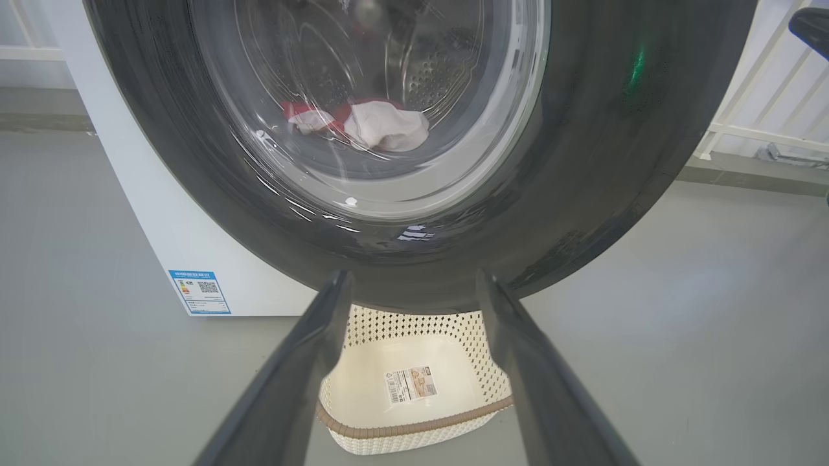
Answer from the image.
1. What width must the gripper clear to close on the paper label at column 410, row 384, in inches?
About 2.0 in.
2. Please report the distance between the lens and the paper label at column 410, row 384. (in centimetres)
It's roughly 55.0 cm from the lens.
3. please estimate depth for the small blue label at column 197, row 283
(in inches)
I'd say 20.1 in.
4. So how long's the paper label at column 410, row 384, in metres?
It's 0.082 m long.
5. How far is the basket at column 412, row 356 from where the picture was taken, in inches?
It's roughly 23.2 in from the lens.
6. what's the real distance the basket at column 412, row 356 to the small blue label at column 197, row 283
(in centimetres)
38.8 cm or so.
